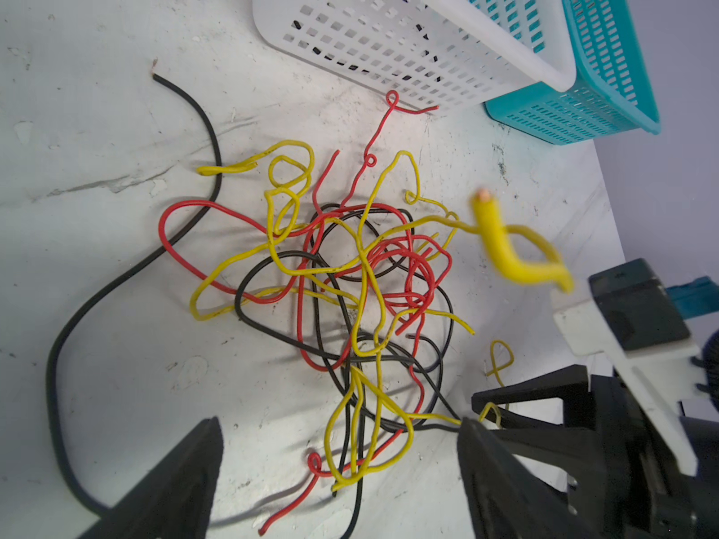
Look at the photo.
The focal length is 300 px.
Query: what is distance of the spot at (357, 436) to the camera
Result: approx. 19.7cm
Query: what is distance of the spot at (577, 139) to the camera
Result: approx. 44.3cm
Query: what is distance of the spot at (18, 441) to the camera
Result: approx. 11.3cm
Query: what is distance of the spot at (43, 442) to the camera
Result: approx. 11.7cm
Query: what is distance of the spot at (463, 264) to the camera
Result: approx. 29.4cm
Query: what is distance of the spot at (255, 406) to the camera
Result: approx. 16.5cm
